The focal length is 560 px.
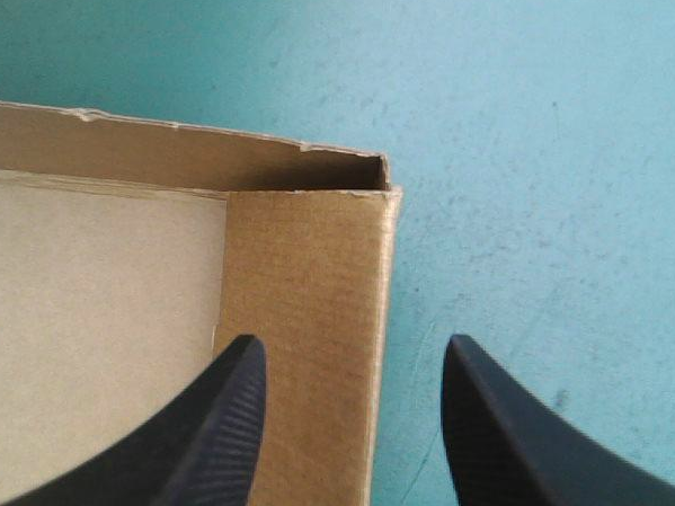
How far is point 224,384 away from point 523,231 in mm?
214

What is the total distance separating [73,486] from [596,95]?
0.281m

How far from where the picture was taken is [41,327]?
0.886 feet

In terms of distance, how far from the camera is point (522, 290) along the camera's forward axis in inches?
10.87

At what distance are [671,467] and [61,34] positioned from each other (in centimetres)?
36.8

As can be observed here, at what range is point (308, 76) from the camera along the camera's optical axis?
0.277m

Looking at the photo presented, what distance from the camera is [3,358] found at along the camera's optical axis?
0.270m

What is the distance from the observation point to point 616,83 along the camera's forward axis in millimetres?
274

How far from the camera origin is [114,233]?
27.0 centimetres

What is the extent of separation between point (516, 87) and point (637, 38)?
2.53 inches

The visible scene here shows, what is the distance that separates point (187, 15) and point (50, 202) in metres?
0.114

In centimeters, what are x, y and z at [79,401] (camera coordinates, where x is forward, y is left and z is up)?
(27.2, 12.2, -7.0)

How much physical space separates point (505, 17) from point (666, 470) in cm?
23.6

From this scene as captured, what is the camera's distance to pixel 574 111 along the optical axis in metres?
0.274

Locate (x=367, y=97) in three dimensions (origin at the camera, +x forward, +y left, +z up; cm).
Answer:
(27.6, -1.5, 7.8)

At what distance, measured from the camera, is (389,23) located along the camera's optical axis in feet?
0.905

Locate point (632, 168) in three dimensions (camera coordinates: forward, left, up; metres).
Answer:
(0.274, -0.146, 0.042)

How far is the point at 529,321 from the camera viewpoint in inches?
10.87
